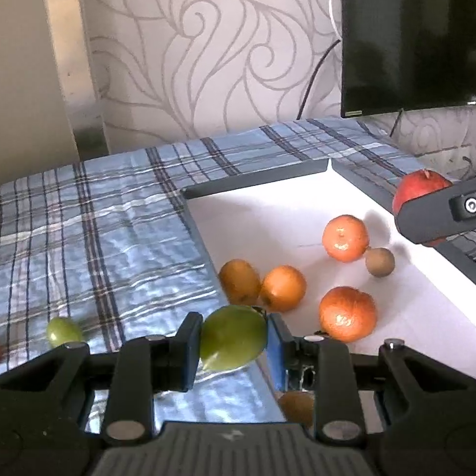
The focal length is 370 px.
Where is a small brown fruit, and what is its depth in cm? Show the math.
Position in the image: (380, 262)
Edge pixels: (378, 247), (381, 277)
Size in the image = sqrt((381 - 378)^2 + (277 - 247)^2) = 30 px
Physical size ≈ 2.4 cm
Distance from the camera = focal length * physical size / size in the image = 370 * 2.4 / 30 = 29.6 cm
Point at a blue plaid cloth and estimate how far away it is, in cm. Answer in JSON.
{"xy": [40, 242], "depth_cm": 37.1}
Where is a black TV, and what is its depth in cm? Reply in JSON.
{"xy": [441, 22], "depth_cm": 63.6}
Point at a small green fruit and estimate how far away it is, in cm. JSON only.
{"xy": [64, 331], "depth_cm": 24.3}
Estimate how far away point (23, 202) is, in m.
0.424
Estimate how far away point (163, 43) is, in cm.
56.6
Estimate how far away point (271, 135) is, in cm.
55.2
